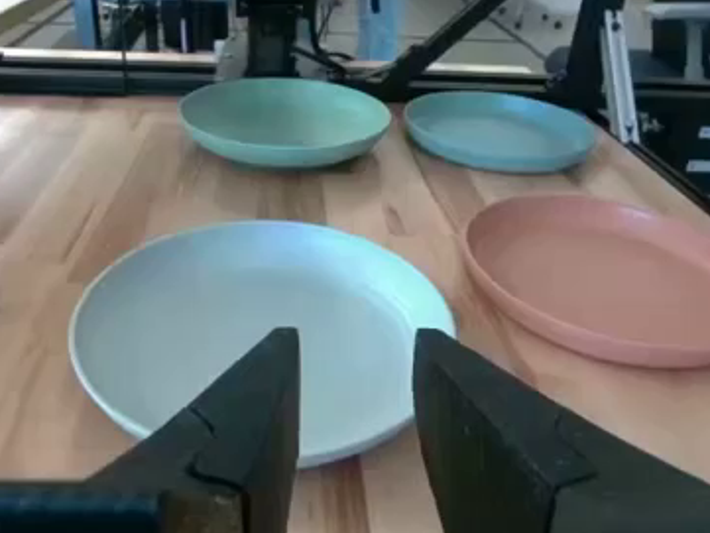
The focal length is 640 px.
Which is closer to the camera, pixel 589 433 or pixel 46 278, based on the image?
pixel 589 433

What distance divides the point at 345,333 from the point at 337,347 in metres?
0.013

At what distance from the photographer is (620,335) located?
1.272 feet

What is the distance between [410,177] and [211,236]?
222mm

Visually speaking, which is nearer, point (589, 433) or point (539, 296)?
point (589, 433)

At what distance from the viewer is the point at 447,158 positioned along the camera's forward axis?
0.599 metres

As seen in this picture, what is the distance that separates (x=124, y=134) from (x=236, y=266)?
0.280 metres

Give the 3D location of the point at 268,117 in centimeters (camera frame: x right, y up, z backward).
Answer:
(-8.9, 15.2, -64.0)

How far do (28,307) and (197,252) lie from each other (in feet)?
0.344

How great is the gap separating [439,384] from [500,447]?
2.0 cm

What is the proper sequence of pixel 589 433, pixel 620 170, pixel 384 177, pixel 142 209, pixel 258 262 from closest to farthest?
pixel 589 433 < pixel 258 262 < pixel 142 209 < pixel 384 177 < pixel 620 170

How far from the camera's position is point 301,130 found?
631 millimetres

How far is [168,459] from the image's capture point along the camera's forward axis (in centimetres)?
6.1

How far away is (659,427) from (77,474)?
0.277 meters

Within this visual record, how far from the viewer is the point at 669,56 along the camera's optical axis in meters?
1.949

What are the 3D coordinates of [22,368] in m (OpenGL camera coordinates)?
(-0.174, -0.053, -0.320)

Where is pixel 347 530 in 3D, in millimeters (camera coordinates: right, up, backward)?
(-4, -107, -262)

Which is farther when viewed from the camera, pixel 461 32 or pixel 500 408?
pixel 461 32

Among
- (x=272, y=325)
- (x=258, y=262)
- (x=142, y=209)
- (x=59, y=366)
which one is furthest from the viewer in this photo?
(x=142, y=209)

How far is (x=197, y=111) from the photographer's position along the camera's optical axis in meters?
0.596

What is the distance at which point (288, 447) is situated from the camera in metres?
0.082

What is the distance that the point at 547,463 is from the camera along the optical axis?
0.065 m

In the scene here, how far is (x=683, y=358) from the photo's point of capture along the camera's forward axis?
0.355 meters
